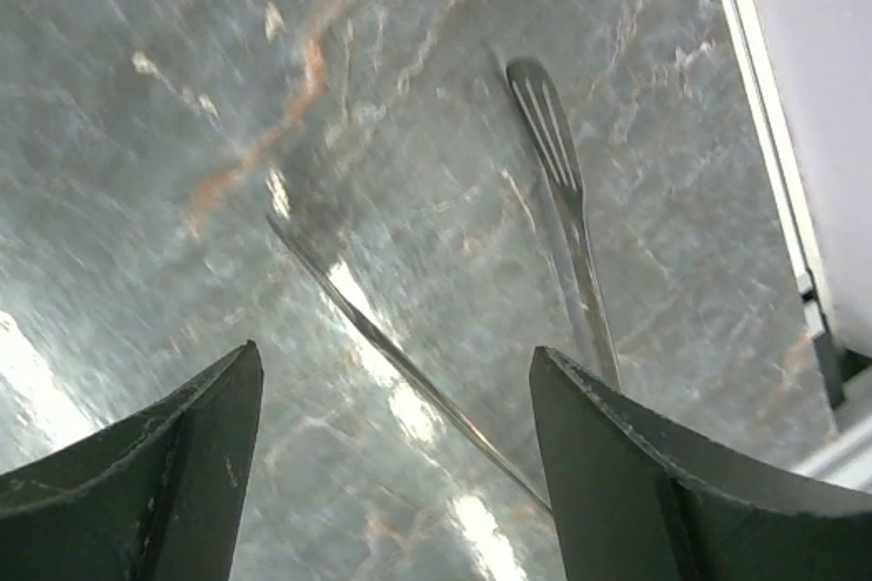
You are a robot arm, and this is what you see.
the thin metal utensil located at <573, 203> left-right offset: right: 7.7 centimeters
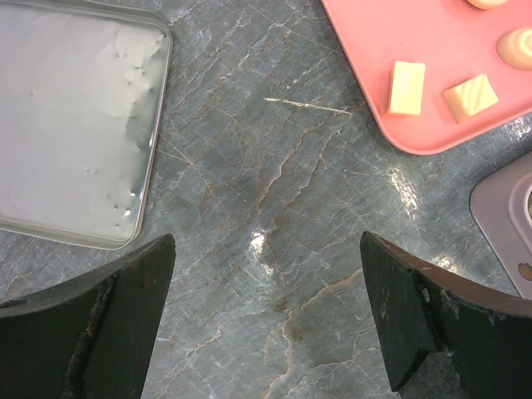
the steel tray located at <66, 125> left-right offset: left: 16.2 centimeters
